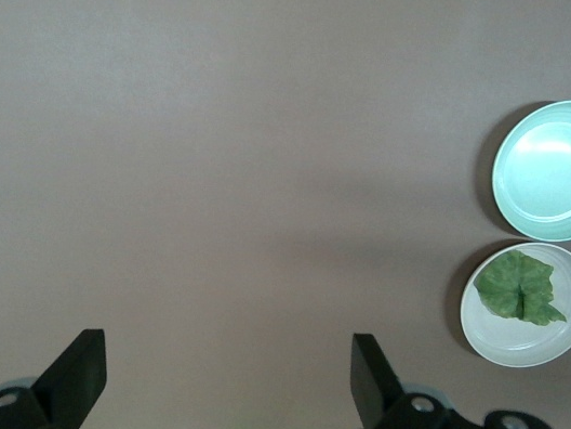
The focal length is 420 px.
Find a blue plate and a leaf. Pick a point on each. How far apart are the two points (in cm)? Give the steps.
Blue plate: at (546, 163), depth ≈ 59.2 cm
Leaf: at (515, 285), depth ≈ 61.8 cm
Difference in the image plane ≈ 18.2 cm
Depth difference = 61.8 - 59.2 = 2.6 cm
Straight-line distance = √(difference in the image plane² + depth difference²) = √(18.2² + 2.6²) = 18.4 cm
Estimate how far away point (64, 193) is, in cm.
60.5
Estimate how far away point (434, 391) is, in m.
0.67
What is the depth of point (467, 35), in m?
0.57
